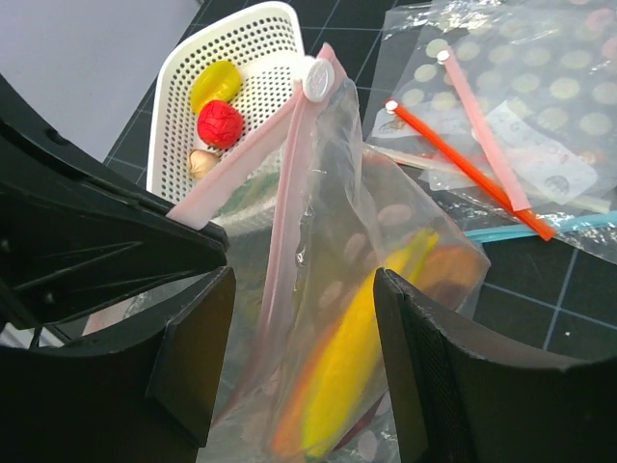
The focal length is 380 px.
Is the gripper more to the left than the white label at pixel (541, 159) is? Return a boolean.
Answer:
true
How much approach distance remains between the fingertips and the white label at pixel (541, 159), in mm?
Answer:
approx. 232 mm
